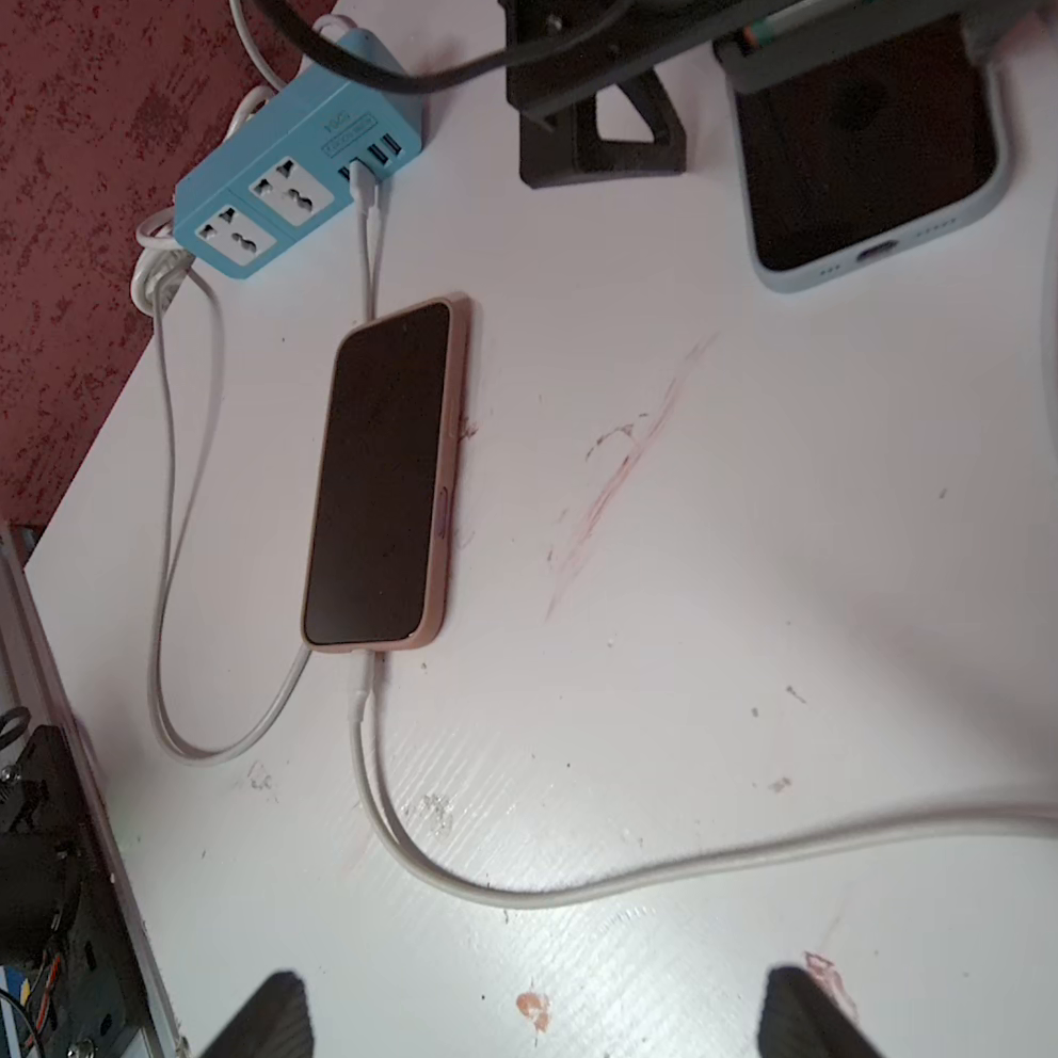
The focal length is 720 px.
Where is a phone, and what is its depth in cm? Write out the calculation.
Position in the image: (399, 379)
Endpoints: (370, 648), (402, 310)
Size in pixels = sqrt((402 - 370)**2 + (648 - 310)**2) = 340 px
Physical size ~ 14.9 cm
Depth = focal length * physical size / size in pixels = 720 * 14.9 / 340 = 31.6 cm
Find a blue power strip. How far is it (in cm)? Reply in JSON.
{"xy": [263, 192], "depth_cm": 39.3}
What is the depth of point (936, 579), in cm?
19.9
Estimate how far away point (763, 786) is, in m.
0.21
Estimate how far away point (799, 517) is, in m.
0.22
